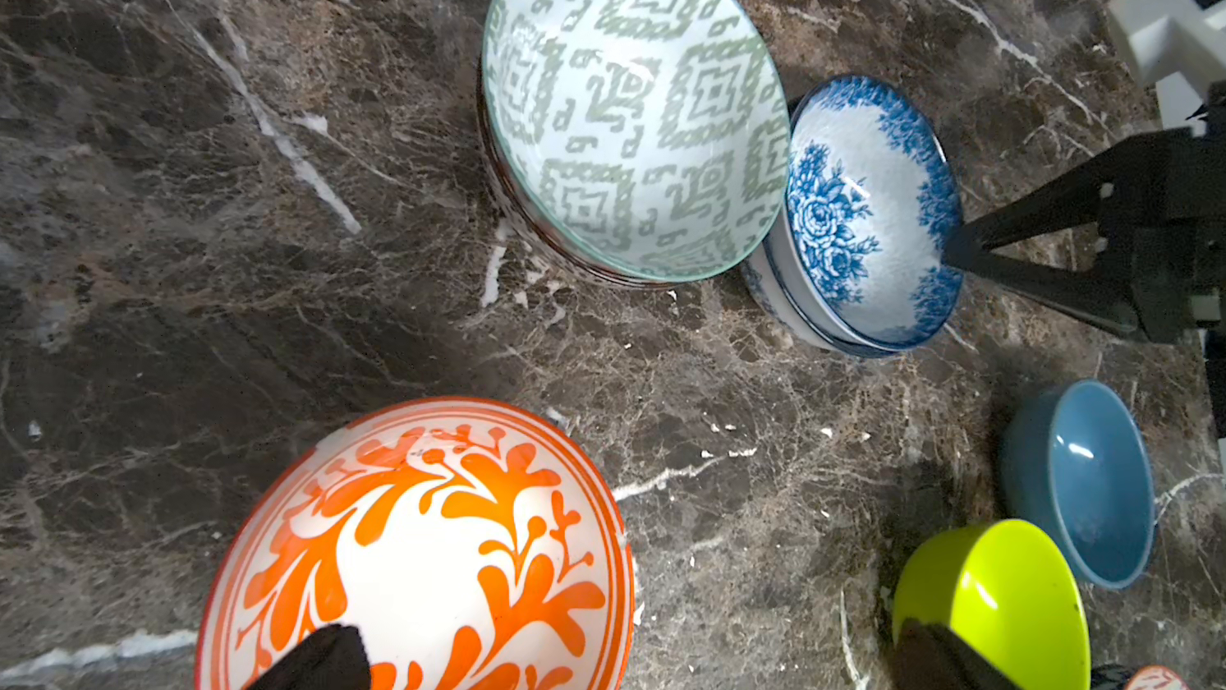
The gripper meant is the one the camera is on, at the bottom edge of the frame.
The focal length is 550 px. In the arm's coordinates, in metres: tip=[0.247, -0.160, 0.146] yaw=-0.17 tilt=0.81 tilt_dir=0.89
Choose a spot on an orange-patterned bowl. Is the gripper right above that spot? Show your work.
Orange-patterned bowl: pixel (438, 531)
Going straight down, the gripper lands at: (478, 556)
Offset right in the image ≈ -0.014 m
Offset up in the image ≈ 0.009 m
Image right, in the arm's axes = (cos(yaw), sin(yaw)) = (cos(-0.17), sin(-0.17)) = (0.986, -0.169)
Image up, in the arm's axes = (-sin(yaw), cos(yaw)) = (0.169, 0.986)
Move = offset right * image right + offset up * image up = -0.014 * (0.986, -0.169) + 0.009 * (0.169, 0.986) = (-0.012, 0.011) m
Target = tip + move = (0.247, -0.160) + (-0.012, 0.011) = (0.235, -0.149) m
Length of the move = sqrt((-0.012)^2 + 0.011^2) = 0.016 m
Lined up (within 0.02 m)? 0.016 < 0.02, so yes
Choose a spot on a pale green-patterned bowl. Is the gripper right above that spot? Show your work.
Pale green-patterned bowl: pixel (635, 99)
Going straight down, the gripper lands at: (478, 556)
Offset right in the image ≈ 0.051 m
Offset up in the image ≈ 0.172 m
Image right, in the arm's axes = (cos(yaw), sin(yaw)) = (cos(-0.17), sin(-0.17)) = (0.986, -0.169)
Image up, in the arm's axes = (-sin(yaw), cos(yaw)) = (0.169, 0.986)
Move = offset right * image right + offset up * image up = 0.051 * (0.986, -0.169) + 0.172 * (0.169, 0.986) = (0.079, 0.161) m
Target = tip + move = (0.247, -0.160) + (0.079, 0.161) = (0.326, 0.001) m
Length of the move = sqrt(0.079^2 + 0.161^2) = 0.179 m
Lined up (within 0.02 m)? 0.179 >= 0.02, so no
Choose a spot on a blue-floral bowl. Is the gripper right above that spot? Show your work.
Blue-floral bowl: pixel (870, 223)
Going straight down, the gripper lands at: (478, 556)
Offset right in the image ≈ 0.185 m
Offset up in the image ≈ 0.144 m
Image right, in the arm's axes = (cos(yaw), sin(yaw)) = (cos(-0.17), sin(-0.17)) = (0.986, -0.169)
Image up, in the arm's axes = (-sin(yaw), cos(yaw)) = (0.169, 0.986)
Move = offset right * image right + offset up * image up = 0.185 * (0.986, -0.169) + 0.144 * (0.169, 0.986) = (0.207, 0.111) m
Target = tip + move = (0.247, -0.160) + (0.207, 0.111) = (0.454, -0.049) m
Length of the move = sqrt(0.207^2 + 0.111^2) = 0.235 m
Lined up (within 0.02 m)? 0.235 >= 0.02, so no
